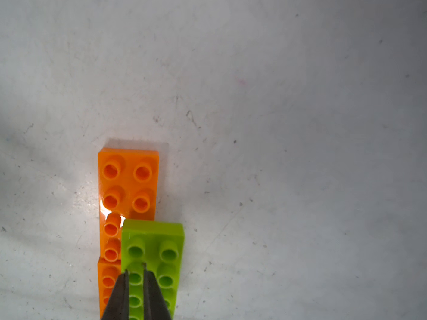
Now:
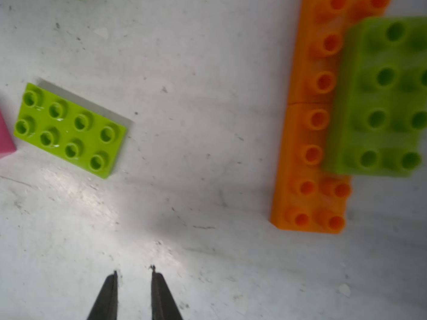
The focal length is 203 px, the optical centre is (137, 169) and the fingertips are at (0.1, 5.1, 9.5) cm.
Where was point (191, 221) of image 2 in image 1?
[49, 316]
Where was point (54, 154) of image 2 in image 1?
out of view
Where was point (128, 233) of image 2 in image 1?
out of view
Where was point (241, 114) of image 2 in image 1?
[67, 249]
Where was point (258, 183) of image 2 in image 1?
[91, 294]
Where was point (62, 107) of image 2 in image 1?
out of view
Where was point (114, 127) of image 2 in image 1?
out of view
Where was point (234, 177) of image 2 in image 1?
[73, 290]
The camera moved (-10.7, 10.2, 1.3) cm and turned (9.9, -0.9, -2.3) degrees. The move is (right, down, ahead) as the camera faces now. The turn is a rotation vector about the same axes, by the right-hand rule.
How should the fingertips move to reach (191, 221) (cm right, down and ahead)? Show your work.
Same point in image 1: (49, 316)
Lens distortion: small
Corrected for the turn = (49, 316) rotated by (-9.9, 0.9, 2.3) degrees = (32, 372)
Parallax in x = 32 - 191 = -159 px
Pixels from centre = 32 - 137 = -105 px
Depth = (focal length * move right - pixels from centre * move ahead) / parallax = (203 * (-10.7) - (-105) * 1.3) / (-159) = (-2172.1 - (-136.5)) / (-159) = -2035.6 / (-159) = 12.8 cm
Right of the camera ~ 3.5 cm
Down from the camera ~ 3.0 cm
From the fingertips = (right, down, depth) - fingertips = (3.5, 3.0, 12.8) - (0.1, 5.1, 9.5) = (3.4, -2.1, 3.3) cm
Between the fingers? no
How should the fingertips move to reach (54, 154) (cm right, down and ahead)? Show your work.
Same point in image 1: out of view, so can't triangulate
Depth by eye ~ 12.2 cm
Right of the camera = (x - centre x) * depth / focal length = (54 - 137) * 12.2 / 203 = -5.0 cm
Down from the camera = (y - centre y) * depth / focal length = (154 - 169) * 12.2 / 203 = -0.9 cm
From the fingertips = (right, down, depth) - fingertips = (-5.0, -0.9, 12.2) - (0.1, 5.1, 9.5) = (-5.1, -6.0, 2.7) cm
Between the fingers? no
